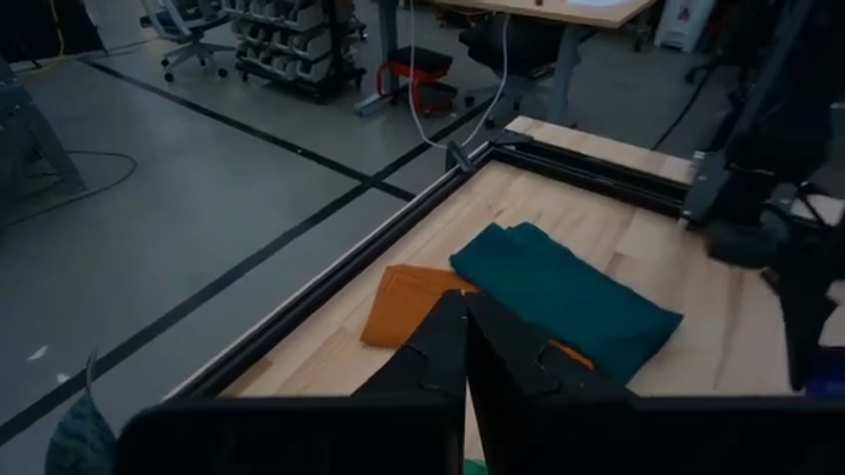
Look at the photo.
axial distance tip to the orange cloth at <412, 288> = 35.6 cm
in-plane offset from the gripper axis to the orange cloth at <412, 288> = left: 2.6 cm, then down: 16.7 cm
